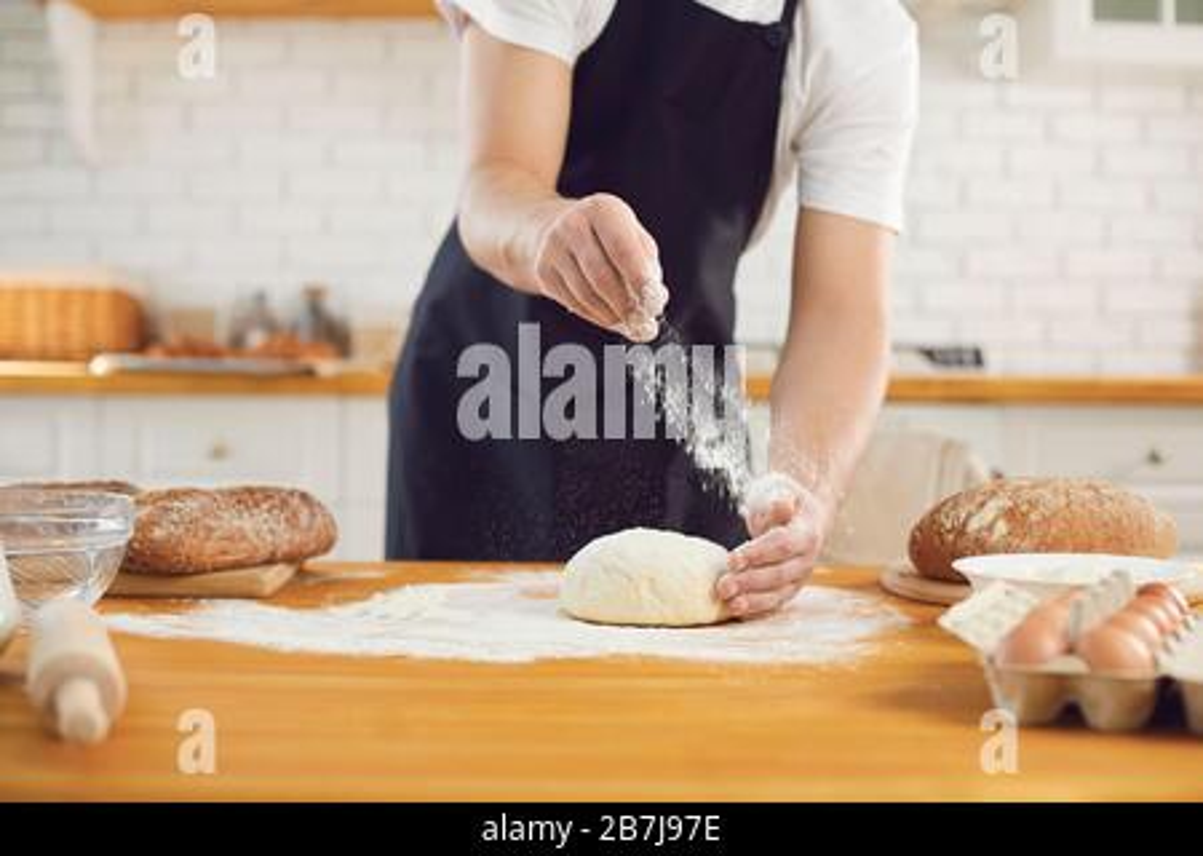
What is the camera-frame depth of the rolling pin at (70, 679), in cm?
59.9
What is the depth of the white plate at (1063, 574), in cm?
93.0
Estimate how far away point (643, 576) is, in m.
0.959
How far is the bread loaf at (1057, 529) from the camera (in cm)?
107.6
